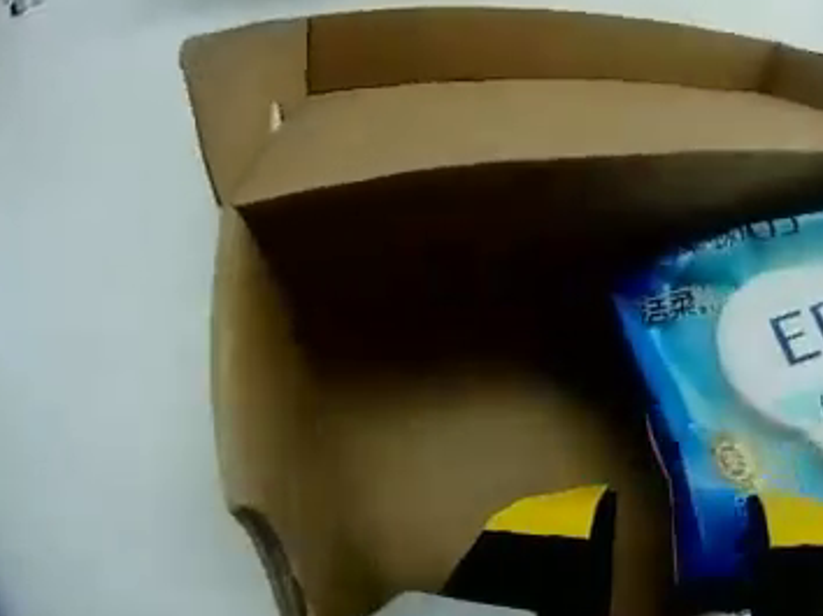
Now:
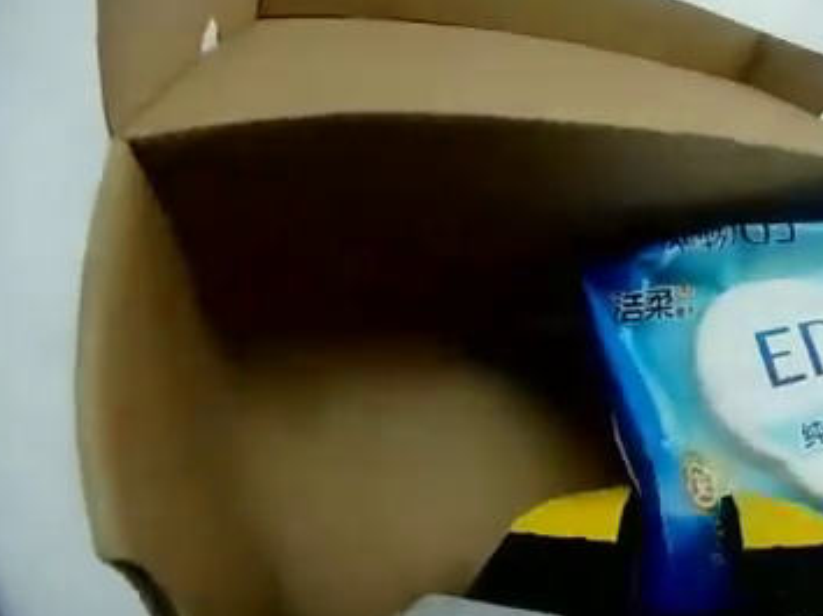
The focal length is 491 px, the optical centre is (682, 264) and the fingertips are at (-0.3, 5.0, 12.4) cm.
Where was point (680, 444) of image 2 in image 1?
[706, 425]
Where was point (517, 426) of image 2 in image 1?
[564, 416]
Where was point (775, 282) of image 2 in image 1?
[786, 271]
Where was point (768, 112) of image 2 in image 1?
[783, 118]
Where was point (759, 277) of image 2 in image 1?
[771, 269]
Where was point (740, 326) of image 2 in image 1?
[756, 315]
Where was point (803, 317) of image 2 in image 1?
[814, 300]
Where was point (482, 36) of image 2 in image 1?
[509, 85]
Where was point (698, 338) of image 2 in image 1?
[718, 330]
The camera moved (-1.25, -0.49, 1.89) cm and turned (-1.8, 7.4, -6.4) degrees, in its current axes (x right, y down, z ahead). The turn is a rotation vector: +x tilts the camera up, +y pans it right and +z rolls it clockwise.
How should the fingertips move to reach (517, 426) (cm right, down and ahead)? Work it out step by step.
Same point in image 1: (564, 416)
Lens distortion: too large to triangulate
Estimated depth ≈ 14.0 cm
Right of the camera ≈ -5.1 cm
Down from the camera ≈ 5.0 cm
From the fingertips = (right, down, depth) − fingertips = (-5.1, 5.0, 14.0) − (-0.3, 5.0, 12.4) = (-4.8, 0.0, 1.6) cm
Would closing now pinch that exact spot? no
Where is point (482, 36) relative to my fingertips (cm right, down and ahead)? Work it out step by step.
Same point in image 1: (509, 85)
Lens distortion: too large to triangulate
Estimated depth ≈ 17.6 cm
Right of the camera ≈ -8.4 cm
Down from the camera ≈ -9.5 cm
From the fingertips = (right, down, depth) − fingertips = (-8.4, -9.5, 17.6) − (-0.3, 5.0, 12.4) = (-8.1, -14.5, 5.2) cm
Would closing now pinch that exact spot? no
